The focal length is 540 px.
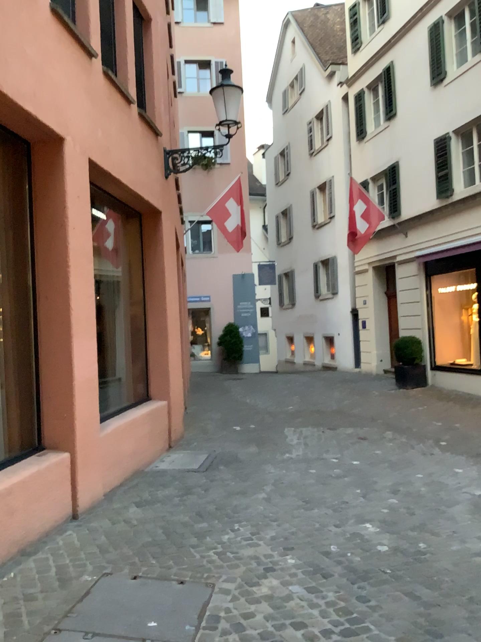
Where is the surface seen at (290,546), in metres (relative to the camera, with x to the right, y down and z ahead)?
(0.36, 1.65, 3.81)

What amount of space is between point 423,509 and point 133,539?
249 centimetres

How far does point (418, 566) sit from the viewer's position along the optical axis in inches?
140

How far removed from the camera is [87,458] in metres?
4.64

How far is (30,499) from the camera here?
12.1 feet

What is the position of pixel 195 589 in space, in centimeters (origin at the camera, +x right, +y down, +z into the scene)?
(-26, 162, 316)

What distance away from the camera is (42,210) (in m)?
4.55

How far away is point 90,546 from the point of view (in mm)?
3744

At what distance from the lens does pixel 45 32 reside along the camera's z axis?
4.27 meters

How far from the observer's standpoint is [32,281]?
15.2 feet

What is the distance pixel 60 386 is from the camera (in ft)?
14.7

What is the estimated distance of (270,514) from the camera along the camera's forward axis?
447 centimetres

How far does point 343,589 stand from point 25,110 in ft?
12.6

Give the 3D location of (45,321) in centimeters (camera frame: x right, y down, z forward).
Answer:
(-163, 6, 452)
